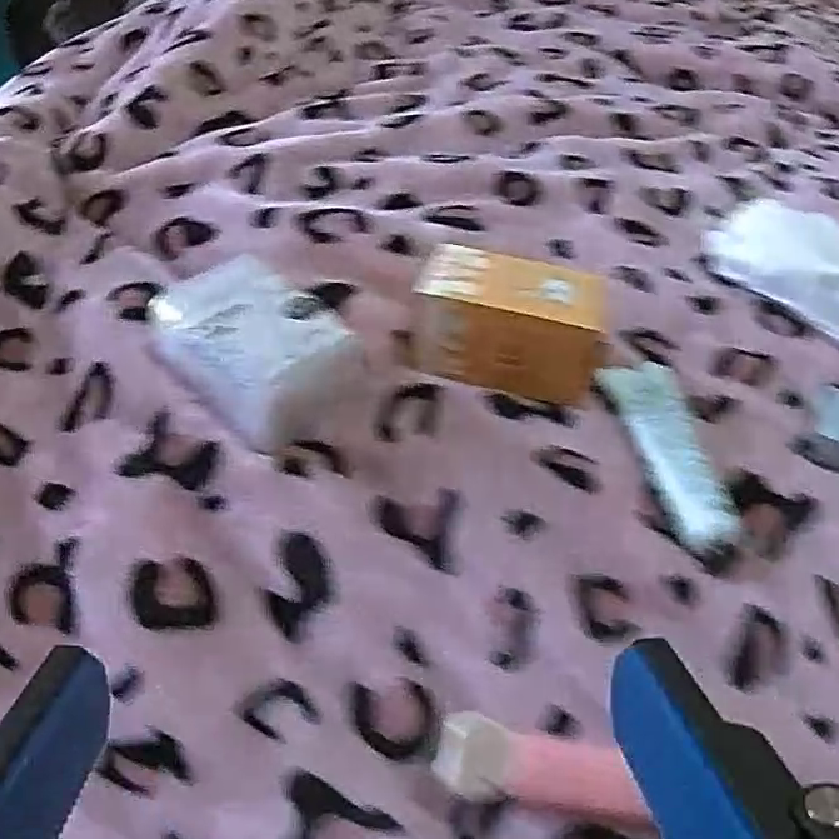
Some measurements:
Left or right: which way does the white box at <259, 346> travel to reach the white cloth at <809, 265> in this shot?
Right.
Depth check: is the white cloth at <809, 265> closer to or farther from the camera than the pink tube at <547, 765> is? Answer closer or farther.
Farther.
Toward the orange box at <509, 321>: must the green tube at <672, 459> shift left or right in the frame?
Left.
Does the orange box at <509, 321> measure under 7 cm across?
No.
Horizontally in the photo, is the path from the pink tube at <547, 765> to the white box at <259, 346> to the right or to the left?
Left.
Quick one: in the image, is the white cloth at <809, 265> down or up from the green tube at <672, 459>?
Up.
